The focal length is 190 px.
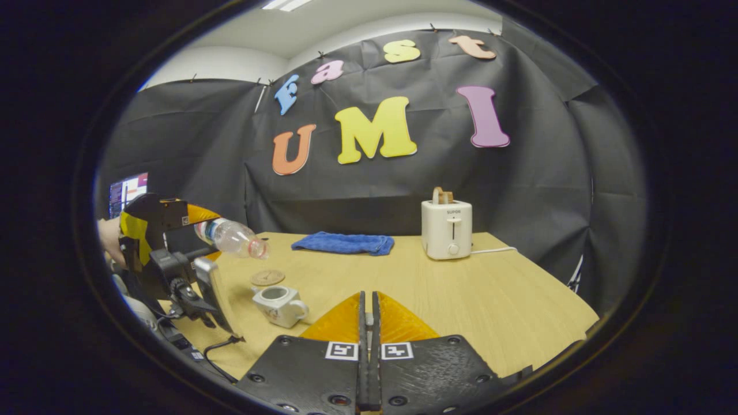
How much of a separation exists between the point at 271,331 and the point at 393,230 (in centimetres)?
60.7

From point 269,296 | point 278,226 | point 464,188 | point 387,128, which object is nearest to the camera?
point 269,296

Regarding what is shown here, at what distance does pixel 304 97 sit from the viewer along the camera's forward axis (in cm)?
85.9

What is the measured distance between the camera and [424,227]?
0.57 meters

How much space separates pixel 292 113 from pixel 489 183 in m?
1.13

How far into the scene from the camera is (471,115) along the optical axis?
0.49m

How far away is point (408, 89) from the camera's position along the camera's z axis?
60.6 centimetres

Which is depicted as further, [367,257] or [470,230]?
[367,257]

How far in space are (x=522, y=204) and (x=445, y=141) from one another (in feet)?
1.25

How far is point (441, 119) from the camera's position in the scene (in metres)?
0.56

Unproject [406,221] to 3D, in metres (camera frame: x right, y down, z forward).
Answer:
(0.138, 0.040, 0.704)

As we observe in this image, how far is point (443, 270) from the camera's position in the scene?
392 mm

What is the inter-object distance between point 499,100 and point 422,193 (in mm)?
539

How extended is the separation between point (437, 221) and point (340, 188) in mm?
481

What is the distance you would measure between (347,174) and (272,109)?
92.7 cm

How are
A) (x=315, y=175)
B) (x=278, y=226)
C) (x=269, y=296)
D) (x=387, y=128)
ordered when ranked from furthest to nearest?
(x=278, y=226) → (x=315, y=175) → (x=387, y=128) → (x=269, y=296)

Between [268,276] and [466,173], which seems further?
[466,173]

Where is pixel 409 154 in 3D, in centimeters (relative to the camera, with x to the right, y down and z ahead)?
(14.2, -24.7, 65.0)

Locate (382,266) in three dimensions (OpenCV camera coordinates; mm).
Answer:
(29, 158, 460)

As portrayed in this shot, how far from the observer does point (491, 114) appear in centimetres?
45.2

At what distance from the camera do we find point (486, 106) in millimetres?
451

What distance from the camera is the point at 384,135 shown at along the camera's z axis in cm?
68.5
